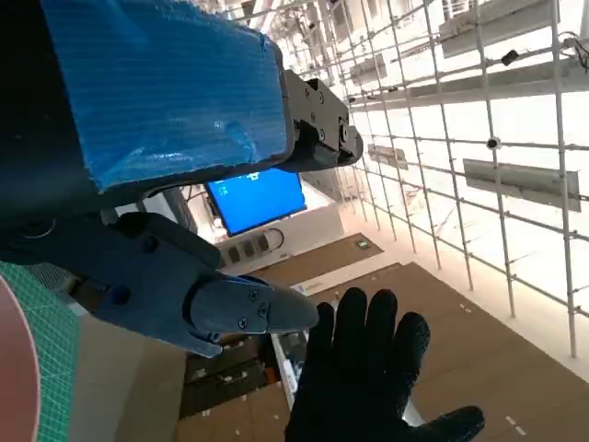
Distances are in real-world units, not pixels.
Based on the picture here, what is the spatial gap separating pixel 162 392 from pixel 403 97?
3.463m

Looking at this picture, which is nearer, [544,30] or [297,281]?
[544,30]

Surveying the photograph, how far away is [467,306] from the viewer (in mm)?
2989

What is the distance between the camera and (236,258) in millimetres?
4576

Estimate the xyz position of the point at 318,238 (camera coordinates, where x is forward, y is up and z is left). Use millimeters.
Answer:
(4768, -205, -335)

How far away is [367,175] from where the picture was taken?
196.31 inches

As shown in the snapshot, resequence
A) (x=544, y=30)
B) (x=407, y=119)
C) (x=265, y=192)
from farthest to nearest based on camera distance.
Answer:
(x=407, y=119)
(x=544, y=30)
(x=265, y=192)

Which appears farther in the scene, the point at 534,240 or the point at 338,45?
the point at 338,45

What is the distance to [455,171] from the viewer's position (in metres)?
3.395

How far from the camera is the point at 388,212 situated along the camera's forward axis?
4758mm

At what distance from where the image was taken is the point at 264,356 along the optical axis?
10.000 feet

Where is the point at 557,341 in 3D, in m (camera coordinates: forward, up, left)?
(2.570, -0.847, -1.897)

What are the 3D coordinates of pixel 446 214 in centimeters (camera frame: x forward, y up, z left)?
(380.2, 9.8, -162.0)

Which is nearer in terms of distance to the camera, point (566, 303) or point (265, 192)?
point (265, 192)

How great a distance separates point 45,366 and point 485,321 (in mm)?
3014

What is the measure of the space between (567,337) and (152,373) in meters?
2.906

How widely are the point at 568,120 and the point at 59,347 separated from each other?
2824 mm

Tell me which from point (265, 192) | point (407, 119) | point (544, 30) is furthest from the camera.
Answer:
point (407, 119)

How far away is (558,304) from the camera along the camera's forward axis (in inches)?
112.86

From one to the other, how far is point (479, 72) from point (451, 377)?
223.6 cm

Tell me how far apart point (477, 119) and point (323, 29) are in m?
2.669

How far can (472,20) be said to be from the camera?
2609 millimetres

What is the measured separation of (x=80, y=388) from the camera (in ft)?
5.100
